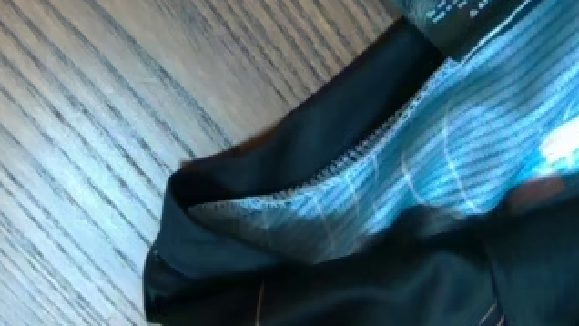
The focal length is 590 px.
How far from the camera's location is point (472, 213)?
0.143m

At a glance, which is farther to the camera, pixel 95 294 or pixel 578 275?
pixel 95 294

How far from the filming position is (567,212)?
14.1 centimetres

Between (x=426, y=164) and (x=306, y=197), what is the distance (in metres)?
0.029

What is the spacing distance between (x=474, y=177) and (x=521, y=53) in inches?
1.12

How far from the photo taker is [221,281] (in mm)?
156

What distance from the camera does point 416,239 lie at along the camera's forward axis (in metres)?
0.146

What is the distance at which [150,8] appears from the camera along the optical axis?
0.439 ft

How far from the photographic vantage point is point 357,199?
0.474ft

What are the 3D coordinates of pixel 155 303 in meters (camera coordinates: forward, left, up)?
(0.161, 0.037, -0.039)

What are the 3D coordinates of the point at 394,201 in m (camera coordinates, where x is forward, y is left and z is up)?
(0.143, -0.024, -0.009)

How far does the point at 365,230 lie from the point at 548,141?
0.045 metres

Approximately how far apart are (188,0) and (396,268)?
3.13 inches

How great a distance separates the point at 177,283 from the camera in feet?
0.518

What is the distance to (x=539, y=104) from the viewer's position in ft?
0.429

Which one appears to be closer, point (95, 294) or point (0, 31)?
point (0, 31)

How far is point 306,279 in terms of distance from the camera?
0.150 metres

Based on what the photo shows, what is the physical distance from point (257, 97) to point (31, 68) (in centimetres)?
5.7

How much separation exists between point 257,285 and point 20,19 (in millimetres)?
89

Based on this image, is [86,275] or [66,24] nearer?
[66,24]

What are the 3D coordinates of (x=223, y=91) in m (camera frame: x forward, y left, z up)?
(0.140, 0.016, 0.017)
